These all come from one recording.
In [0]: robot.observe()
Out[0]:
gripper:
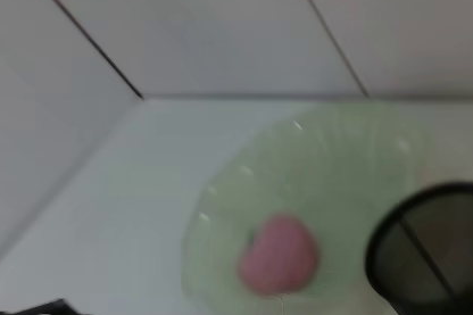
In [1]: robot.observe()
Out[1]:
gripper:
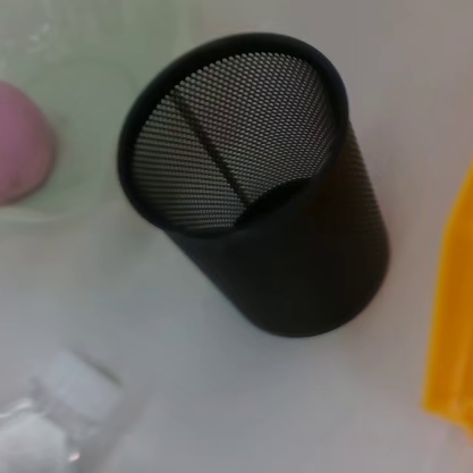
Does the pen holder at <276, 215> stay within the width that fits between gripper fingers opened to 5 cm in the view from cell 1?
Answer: No.
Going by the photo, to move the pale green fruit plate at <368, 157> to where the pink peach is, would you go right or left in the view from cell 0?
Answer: Left.
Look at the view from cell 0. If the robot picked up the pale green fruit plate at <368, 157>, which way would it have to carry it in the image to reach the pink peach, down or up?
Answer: Down.
